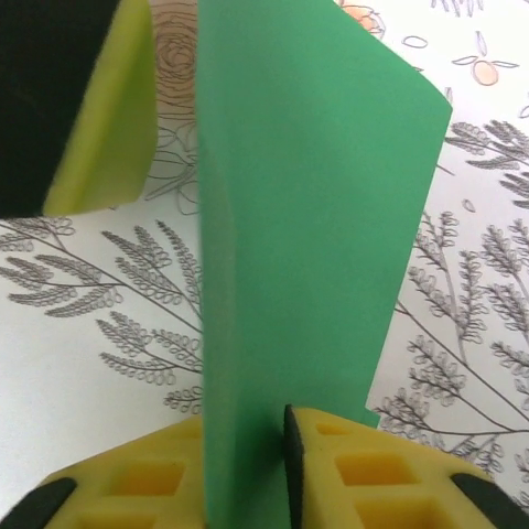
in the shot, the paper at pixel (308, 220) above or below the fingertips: above
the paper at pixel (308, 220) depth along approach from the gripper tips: 4.0 cm
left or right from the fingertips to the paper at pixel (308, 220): right
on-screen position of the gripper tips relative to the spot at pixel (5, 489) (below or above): above
